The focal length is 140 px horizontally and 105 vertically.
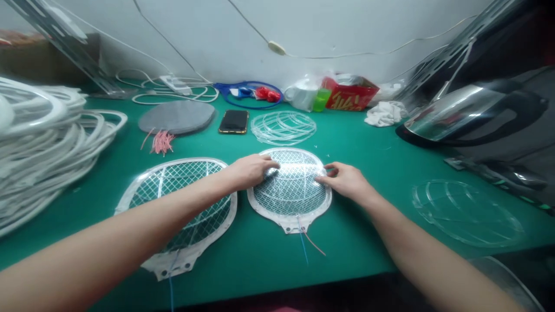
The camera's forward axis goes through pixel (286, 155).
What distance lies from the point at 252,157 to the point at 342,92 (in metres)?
0.520

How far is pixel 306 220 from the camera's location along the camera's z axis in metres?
0.242

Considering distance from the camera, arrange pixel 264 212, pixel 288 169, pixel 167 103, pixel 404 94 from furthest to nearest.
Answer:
pixel 404 94, pixel 167 103, pixel 288 169, pixel 264 212

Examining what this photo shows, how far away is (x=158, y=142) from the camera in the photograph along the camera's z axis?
0.316 metres

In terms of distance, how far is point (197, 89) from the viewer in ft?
2.024

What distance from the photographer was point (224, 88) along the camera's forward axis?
1.843 feet

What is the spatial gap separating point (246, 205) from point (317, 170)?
186mm

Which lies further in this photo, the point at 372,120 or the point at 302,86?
the point at 372,120

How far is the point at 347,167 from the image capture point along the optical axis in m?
0.258

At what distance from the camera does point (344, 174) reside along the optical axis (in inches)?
9.85

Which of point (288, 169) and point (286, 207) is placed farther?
point (288, 169)

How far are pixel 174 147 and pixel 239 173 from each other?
0.236 m

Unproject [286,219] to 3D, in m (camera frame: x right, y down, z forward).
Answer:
(0.000, 0.150, 0.240)

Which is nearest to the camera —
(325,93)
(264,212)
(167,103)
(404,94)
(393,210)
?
(393,210)

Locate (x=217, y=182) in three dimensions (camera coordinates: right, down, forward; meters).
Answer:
(-0.095, 0.050, 0.189)

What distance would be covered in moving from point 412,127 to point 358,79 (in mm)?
317

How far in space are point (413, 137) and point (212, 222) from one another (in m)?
0.660

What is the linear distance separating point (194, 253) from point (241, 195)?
116 mm

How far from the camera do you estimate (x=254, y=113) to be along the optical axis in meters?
0.467

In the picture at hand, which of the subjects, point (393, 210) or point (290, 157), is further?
point (290, 157)

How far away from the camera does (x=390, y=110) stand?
1.807ft

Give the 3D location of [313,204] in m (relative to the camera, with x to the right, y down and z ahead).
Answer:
(0.054, 0.128, 0.269)

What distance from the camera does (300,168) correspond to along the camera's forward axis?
330mm
